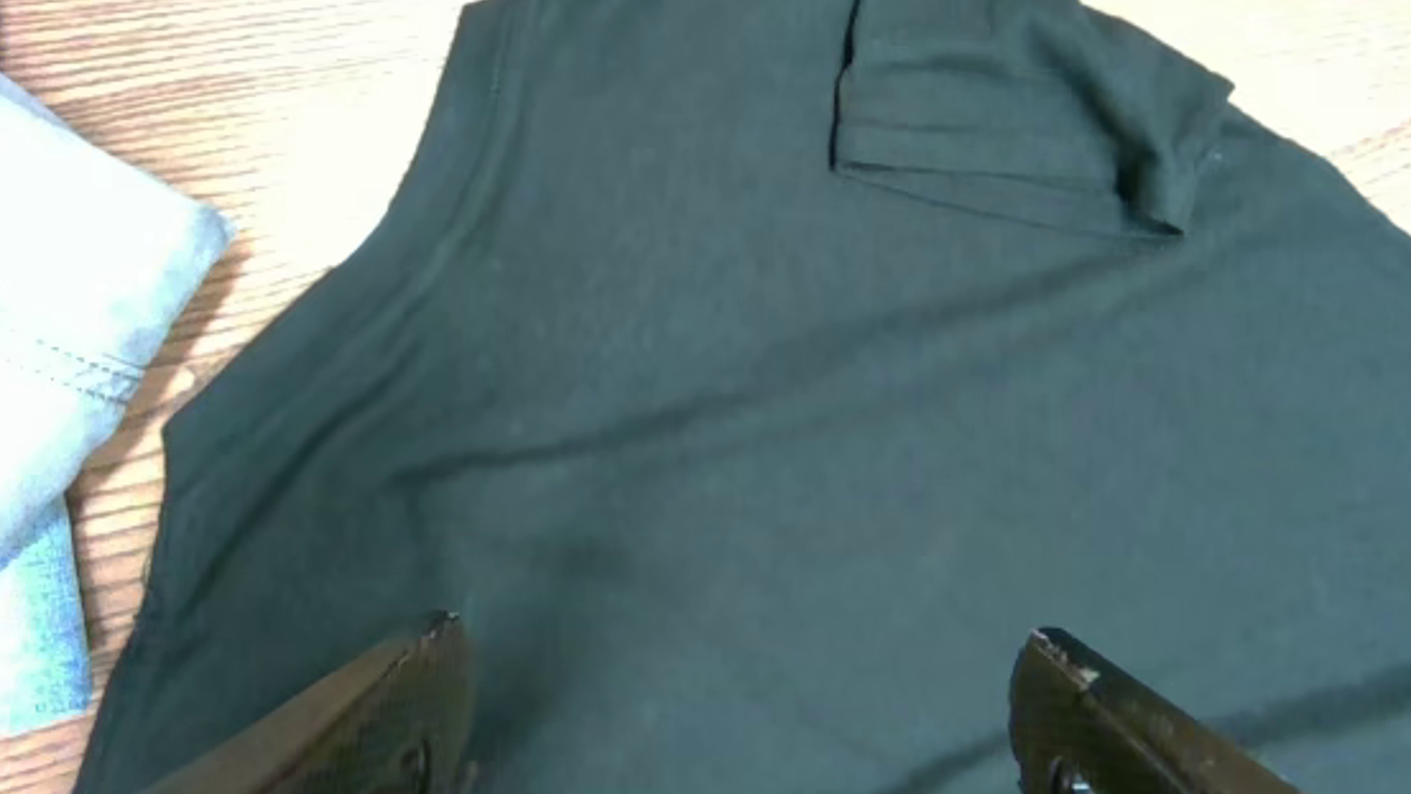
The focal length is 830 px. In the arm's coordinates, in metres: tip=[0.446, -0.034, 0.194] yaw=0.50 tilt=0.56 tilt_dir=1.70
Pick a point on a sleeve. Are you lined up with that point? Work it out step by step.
Sleeve: at (1026, 111)
Spot straight below the gripper: (615, 494)
Error right in the picture ~ 0.160 m
Error up in the picture ~ 0.153 m
Picture right, in the arm's axes = (cos(yaw), sin(yaw)) = (cos(0.50), sin(0.50)) = (0.878, 0.479)
Picture up, in the arm's axes = (-sin(yaw), cos(yaw)) = (-0.479, 0.878)
Move = error right * picture right + error up * picture up = 0.160 * (0.878, 0.479) + 0.153 * (-0.479, 0.878) = (0.067, 0.211) m
Target = tip + move = (0.446, -0.034) + (0.067, 0.211) = (0.513, 0.177) m
Distance to move = sqrt(0.067**2 + 0.211**2) = 0.221 m
Lined up (within 0.02 m)? 0.221 >= 0.02, so no
